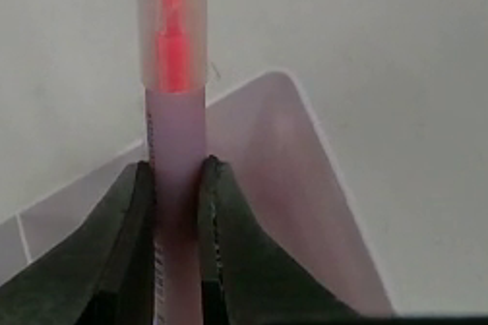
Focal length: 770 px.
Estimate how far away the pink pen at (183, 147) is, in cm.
13.8
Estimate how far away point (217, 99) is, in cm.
22.9
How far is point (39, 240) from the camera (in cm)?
25.8
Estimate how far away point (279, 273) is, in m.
0.090
